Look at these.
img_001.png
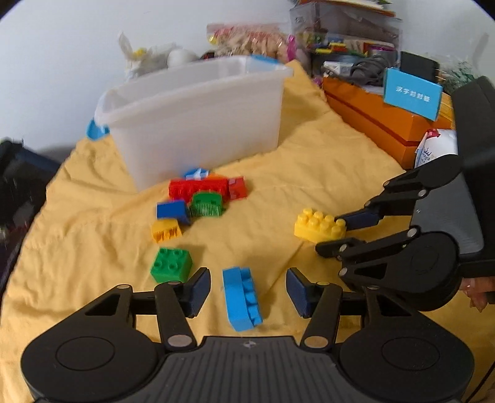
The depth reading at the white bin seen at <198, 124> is 10 inches.
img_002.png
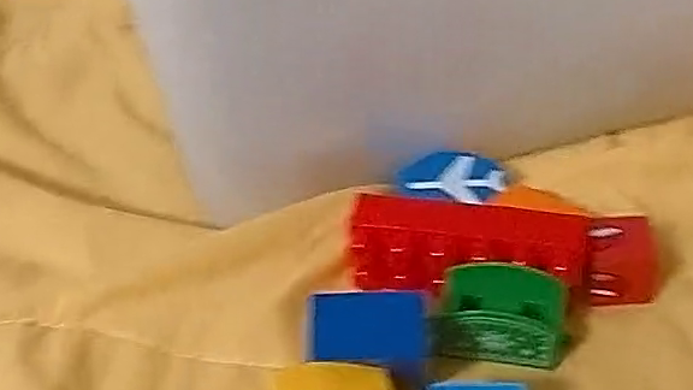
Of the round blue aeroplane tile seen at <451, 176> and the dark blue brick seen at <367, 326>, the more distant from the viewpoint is the round blue aeroplane tile.
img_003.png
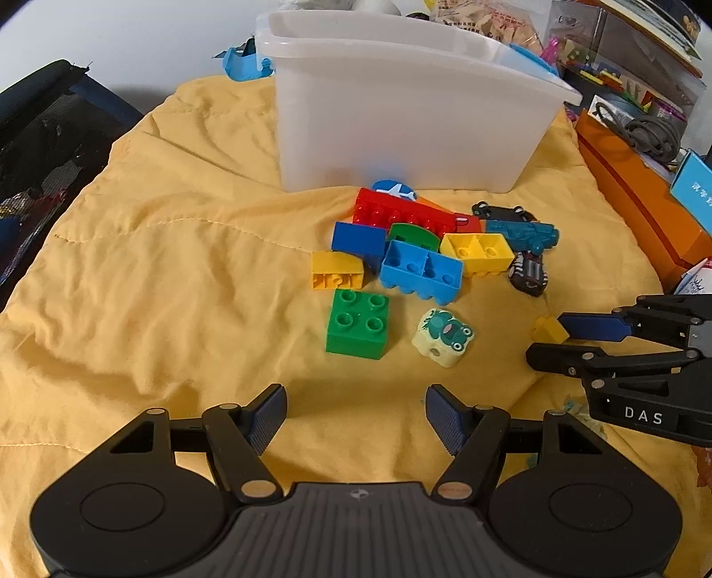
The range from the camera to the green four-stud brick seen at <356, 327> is 6 inches.
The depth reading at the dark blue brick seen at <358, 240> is 7 inches.
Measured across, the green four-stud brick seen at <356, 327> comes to 1 inch.
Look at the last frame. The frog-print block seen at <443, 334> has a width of 1 inch.
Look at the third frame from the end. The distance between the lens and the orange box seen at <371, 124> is 14 inches.
